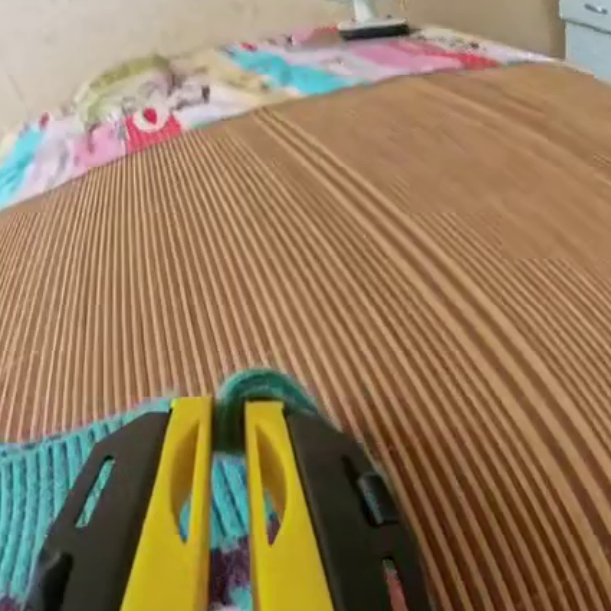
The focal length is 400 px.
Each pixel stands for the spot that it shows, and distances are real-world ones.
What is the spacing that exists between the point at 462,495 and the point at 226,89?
34.62 inches

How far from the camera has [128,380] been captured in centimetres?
25.6

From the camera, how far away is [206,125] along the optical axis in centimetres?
64.9

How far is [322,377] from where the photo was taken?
0.24 metres

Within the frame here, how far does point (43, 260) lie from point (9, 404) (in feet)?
0.71

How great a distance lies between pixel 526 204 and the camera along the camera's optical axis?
1.185ft

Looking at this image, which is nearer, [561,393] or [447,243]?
[561,393]

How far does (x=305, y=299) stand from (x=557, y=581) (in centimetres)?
23.0

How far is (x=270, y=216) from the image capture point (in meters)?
0.39

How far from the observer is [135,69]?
99.9cm

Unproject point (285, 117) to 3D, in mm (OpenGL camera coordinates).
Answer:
(-22, 292, -608)

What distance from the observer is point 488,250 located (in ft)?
1.04

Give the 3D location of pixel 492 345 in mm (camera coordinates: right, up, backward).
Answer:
(119, -20, -247)

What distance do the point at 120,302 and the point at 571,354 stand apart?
0.34 metres

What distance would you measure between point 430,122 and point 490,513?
1.640 feet

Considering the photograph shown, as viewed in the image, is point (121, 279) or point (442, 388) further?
point (121, 279)

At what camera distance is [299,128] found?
56.3 cm

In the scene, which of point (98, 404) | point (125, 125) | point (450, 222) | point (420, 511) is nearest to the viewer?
point (420, 511)

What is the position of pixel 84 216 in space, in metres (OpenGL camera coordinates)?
(-0.279, 0.129, -0.476)

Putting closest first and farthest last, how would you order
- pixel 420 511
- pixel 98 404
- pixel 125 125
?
pixel 420 511 → pixel 98 404 → pixel 125 125

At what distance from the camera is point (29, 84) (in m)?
1.06

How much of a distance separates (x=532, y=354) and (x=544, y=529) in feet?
0.36

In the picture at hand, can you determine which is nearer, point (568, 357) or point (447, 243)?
point (568, 357)
